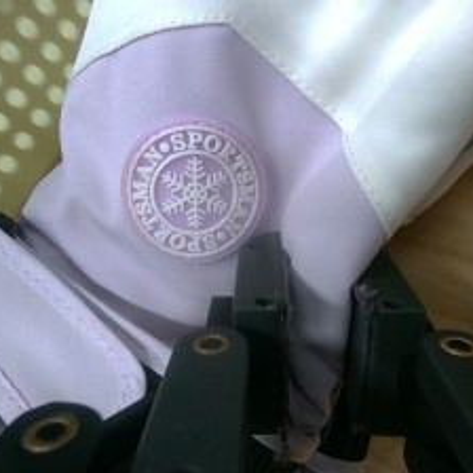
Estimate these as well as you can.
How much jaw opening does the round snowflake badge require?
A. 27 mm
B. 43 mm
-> A
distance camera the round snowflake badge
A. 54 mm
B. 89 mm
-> B
